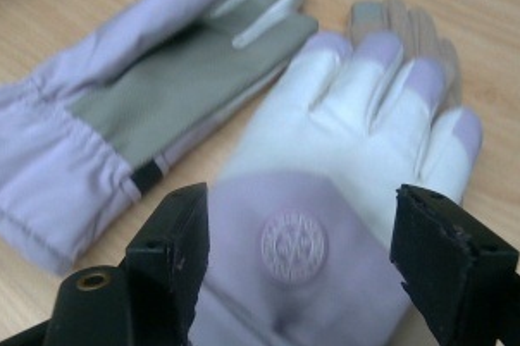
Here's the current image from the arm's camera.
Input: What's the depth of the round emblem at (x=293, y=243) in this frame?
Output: 15.0 centimetres from the camera.
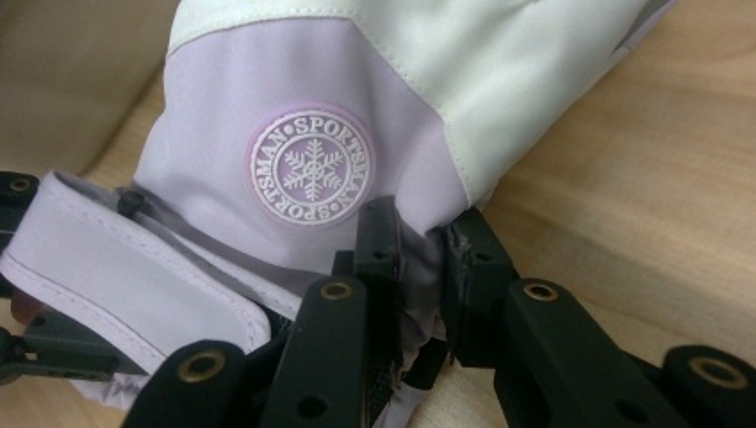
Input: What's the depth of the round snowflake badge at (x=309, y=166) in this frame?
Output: 8.3 centimetres from the camera.
